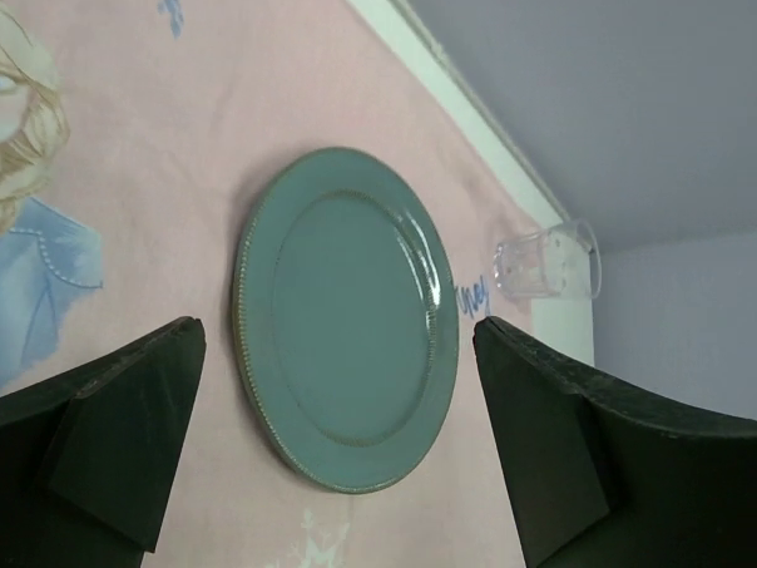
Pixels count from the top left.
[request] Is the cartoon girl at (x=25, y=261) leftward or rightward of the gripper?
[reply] Left
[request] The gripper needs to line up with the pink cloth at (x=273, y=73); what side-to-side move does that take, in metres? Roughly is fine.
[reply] 0.05 m left
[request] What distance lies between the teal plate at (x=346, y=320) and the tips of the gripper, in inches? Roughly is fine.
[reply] 7 in
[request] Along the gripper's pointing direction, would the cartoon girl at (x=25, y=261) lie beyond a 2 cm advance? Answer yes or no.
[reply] Yes
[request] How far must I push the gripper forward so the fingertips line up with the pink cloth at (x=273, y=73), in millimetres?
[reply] 206 mm
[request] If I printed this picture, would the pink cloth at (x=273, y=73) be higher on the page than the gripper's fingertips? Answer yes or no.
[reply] Yes
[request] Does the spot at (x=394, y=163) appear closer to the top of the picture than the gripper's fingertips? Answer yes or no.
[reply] Yes
